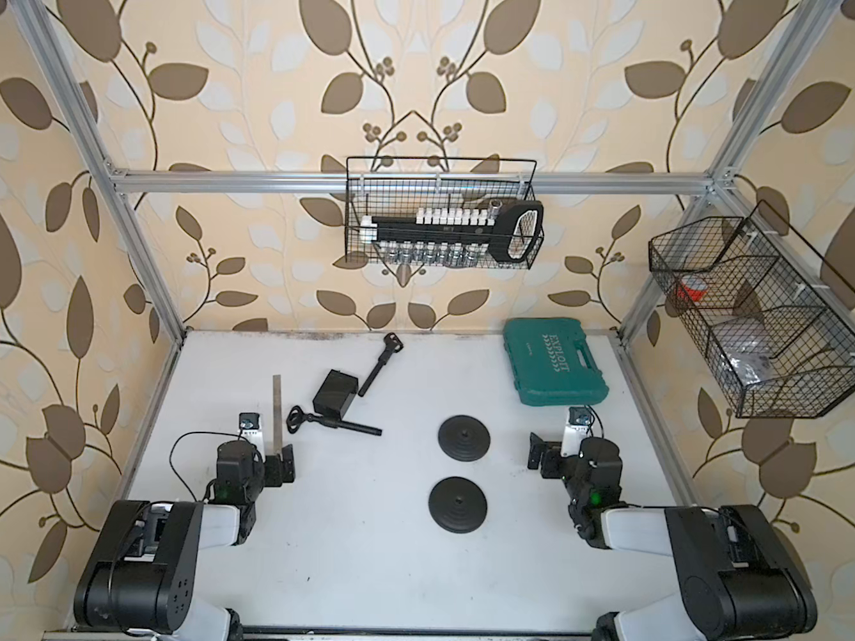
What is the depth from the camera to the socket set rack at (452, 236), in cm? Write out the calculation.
True size ≈ 11.2 cm
Opposite edges: (451, 206), (453, 265)
Apparent size = sqrt((453 - 451)^2 + (265 - 206)^2) = 59 px
Focal length ≈ 470 px
Distance = focal length * true size / apparent size = 470 * 11.2 / 59 = 89.2 cm
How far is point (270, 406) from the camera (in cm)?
107.6
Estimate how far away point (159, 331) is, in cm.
120.0
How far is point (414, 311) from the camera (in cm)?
121.3
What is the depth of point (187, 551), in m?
0.483
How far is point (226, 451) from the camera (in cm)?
74.4
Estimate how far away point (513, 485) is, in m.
0.952
